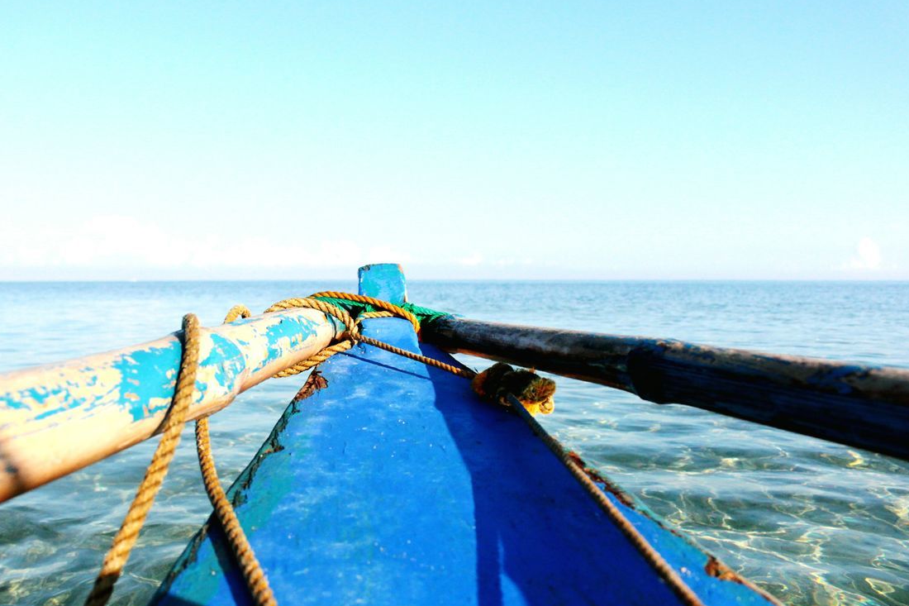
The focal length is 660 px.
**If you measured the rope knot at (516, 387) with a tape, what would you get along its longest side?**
Probably 11 centimetres.

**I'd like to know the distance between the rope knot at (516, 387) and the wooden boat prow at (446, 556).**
Around 34 centimetres, point to point.

